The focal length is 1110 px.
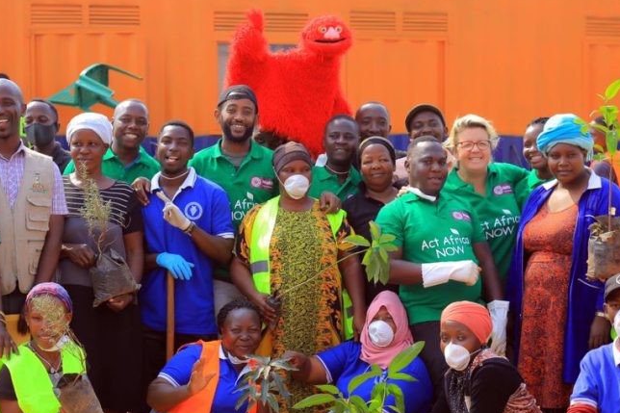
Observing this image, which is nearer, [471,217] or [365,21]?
[471,217]

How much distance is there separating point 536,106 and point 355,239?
31.2 ft

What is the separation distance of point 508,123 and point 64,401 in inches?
407

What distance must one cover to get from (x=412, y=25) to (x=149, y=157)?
27.2ft

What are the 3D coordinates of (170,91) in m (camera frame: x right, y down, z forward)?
(-1.72, -1.41, 13.84)

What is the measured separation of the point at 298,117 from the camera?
23.4ft

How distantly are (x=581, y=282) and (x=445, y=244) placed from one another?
0.70 meters

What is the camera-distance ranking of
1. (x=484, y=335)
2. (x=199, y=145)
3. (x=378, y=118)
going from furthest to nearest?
(x=199, y=145), (x=378, y=118), (x=484, y=335)

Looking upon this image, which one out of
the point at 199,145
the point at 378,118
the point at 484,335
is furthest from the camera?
the point at 199,145

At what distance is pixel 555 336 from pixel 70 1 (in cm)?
969

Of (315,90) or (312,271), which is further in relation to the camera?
(315,90)

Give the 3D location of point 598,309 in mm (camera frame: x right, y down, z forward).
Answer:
(1415, 505, 5405)

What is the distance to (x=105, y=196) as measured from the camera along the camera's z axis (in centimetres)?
567

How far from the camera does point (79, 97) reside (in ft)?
35.2

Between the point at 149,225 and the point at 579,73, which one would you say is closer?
the point at 149,225

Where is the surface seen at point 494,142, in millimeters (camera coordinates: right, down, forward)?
(1038, -358, 6248)

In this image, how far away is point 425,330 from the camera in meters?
5.61

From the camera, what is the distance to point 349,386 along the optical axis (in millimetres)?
5025

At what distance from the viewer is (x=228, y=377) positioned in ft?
18.0

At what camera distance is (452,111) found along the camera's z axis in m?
14.3

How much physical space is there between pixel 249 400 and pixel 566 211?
6.04 feet

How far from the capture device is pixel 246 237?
19.4 ft

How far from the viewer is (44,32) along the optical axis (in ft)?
44.9
